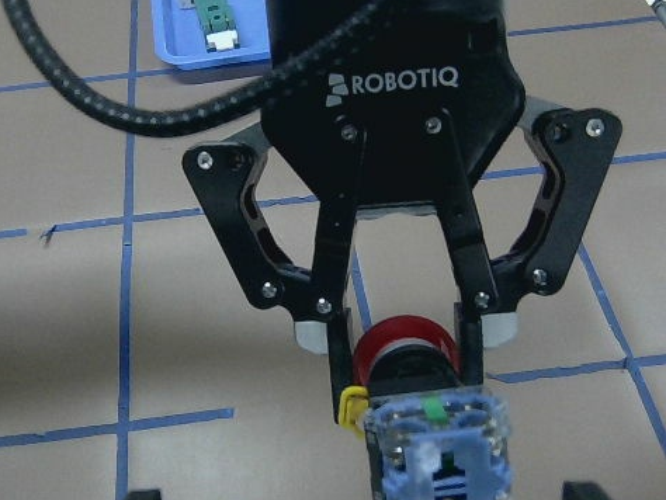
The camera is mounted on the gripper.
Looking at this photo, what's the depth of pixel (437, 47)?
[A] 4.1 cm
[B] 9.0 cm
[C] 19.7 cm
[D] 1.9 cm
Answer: [C] 19.7 cm
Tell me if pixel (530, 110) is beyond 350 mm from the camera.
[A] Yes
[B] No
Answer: [B] No
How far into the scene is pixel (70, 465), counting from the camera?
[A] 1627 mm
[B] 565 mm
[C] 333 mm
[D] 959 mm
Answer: [B] 565 mm
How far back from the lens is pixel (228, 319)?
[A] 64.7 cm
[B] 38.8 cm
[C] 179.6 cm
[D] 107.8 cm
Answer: [A] 64.7 cm
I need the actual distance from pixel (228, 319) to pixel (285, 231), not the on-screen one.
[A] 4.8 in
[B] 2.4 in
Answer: [A] 4.8 in
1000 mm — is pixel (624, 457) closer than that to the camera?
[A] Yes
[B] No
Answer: [A] Yes
